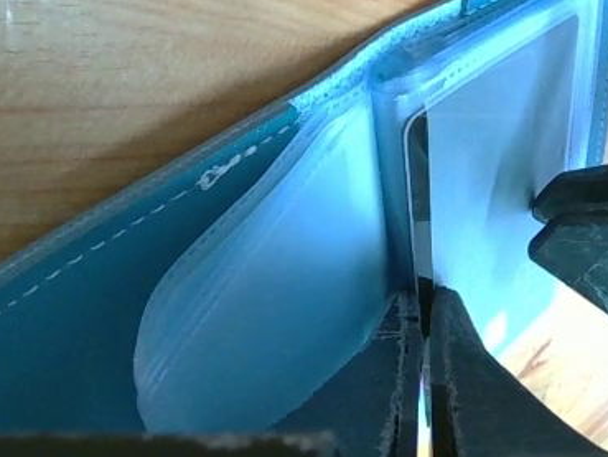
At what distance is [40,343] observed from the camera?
3.83 inches

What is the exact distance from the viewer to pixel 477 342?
0.108 metres

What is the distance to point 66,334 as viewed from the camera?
99 millimetres

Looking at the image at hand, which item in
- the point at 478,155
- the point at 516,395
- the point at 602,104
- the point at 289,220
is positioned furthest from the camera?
the point at 602,104

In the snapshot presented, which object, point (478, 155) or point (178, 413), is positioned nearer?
point (178, 413)

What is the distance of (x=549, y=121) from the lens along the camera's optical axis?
0.155 m

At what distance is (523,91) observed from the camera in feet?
0.471

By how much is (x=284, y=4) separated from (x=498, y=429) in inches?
2.64

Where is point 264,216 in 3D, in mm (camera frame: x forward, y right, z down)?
(113, -6, -2)

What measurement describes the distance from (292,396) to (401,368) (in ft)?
0.129

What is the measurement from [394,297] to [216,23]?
62 mm

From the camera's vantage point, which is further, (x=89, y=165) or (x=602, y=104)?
(x=602, y=104)

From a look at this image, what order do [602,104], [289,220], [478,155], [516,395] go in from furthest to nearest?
[602,104] > [478,155] > [289,220] > [516,395]

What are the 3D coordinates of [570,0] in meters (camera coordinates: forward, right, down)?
(0.145, 0.057, -0.049)

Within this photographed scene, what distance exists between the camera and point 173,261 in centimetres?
10.5

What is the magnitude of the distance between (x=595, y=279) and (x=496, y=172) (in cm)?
3.1

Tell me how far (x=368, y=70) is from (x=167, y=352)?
0.055 m

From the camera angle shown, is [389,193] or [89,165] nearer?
[89,165]

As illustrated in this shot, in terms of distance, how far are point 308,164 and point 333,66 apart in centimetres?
1.6

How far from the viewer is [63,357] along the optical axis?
10.0 centimetres

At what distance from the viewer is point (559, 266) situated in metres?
0.140

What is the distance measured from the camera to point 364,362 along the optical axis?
102 millimetres

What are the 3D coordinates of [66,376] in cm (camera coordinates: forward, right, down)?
(10.2, -3.1, 2.0)
